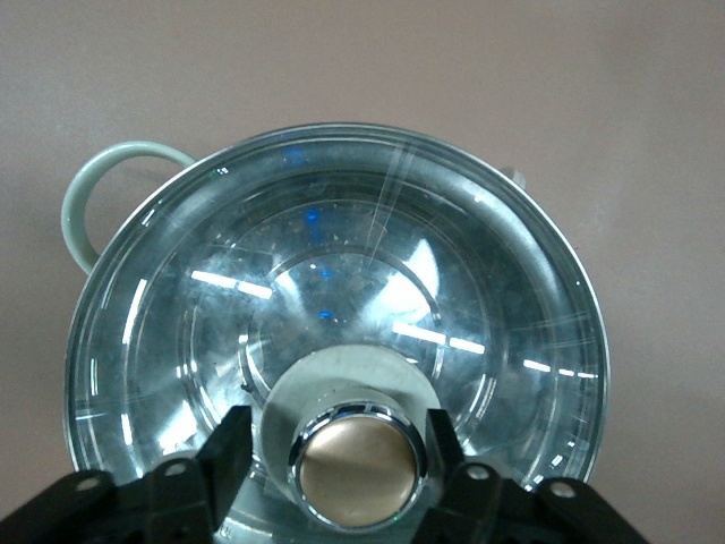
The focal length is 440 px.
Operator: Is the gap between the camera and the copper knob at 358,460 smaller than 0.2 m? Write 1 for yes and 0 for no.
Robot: 1
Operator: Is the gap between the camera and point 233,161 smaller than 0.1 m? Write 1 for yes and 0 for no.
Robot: 0
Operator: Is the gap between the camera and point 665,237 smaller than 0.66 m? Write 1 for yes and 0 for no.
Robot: 1
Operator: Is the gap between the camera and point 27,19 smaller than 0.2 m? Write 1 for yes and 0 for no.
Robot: 0
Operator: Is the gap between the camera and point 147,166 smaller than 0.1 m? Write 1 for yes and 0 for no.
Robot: 0
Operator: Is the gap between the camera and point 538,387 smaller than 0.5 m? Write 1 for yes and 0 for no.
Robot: 1
